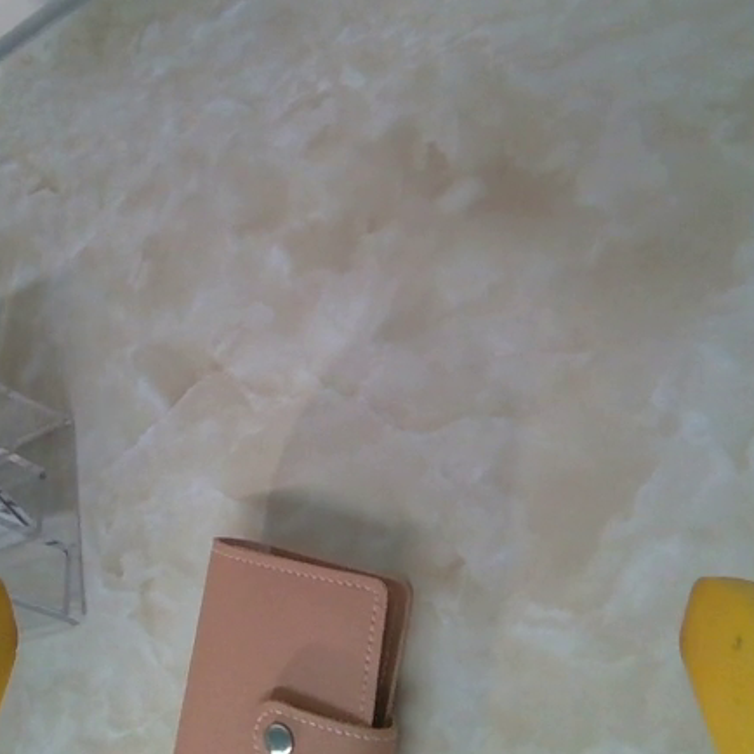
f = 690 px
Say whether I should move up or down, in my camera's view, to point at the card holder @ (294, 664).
Down.

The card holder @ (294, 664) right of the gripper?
No.

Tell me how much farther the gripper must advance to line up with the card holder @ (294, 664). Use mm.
82 mm.

